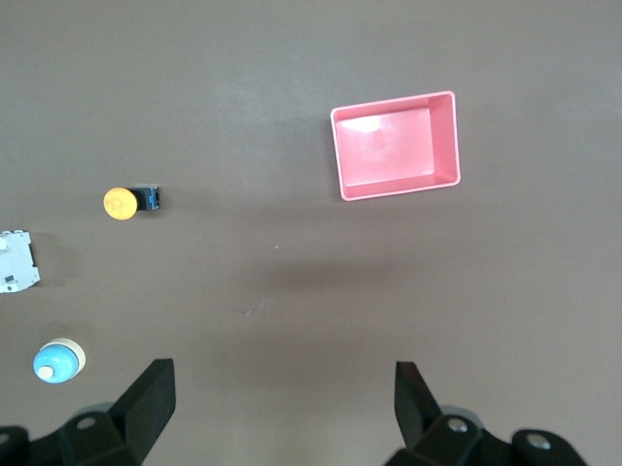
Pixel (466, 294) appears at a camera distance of 21.8 in.
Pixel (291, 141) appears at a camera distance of 19.9 in.
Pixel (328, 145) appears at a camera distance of 19.9 in.
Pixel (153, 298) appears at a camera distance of 21.7 in.
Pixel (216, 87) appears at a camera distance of 19.3 in.
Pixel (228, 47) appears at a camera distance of 18.9 in.
